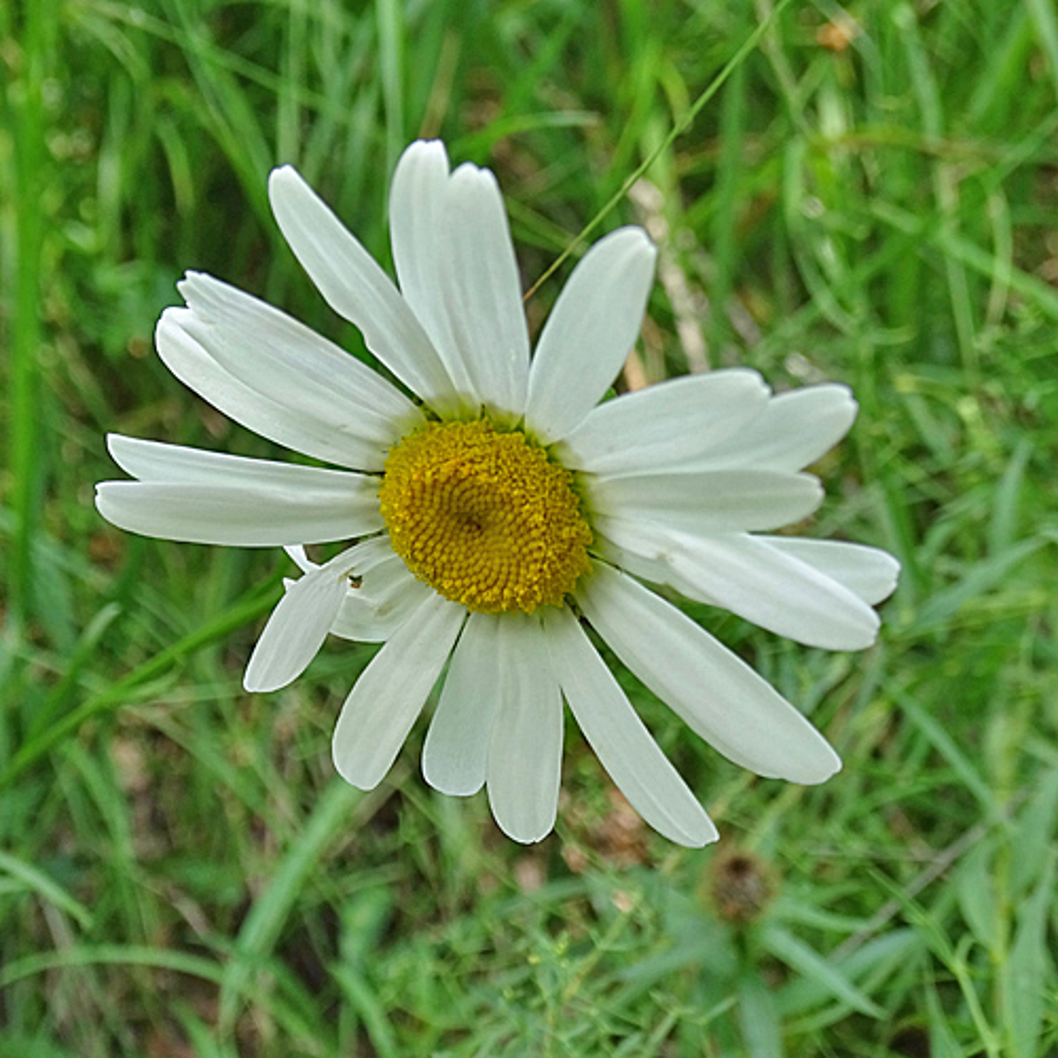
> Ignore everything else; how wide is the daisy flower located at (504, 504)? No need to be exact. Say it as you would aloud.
Five centimetres.
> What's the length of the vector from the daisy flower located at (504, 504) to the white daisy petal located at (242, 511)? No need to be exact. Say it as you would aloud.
Two centimetres.
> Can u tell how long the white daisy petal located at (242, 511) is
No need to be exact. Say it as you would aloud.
Two centimetres.
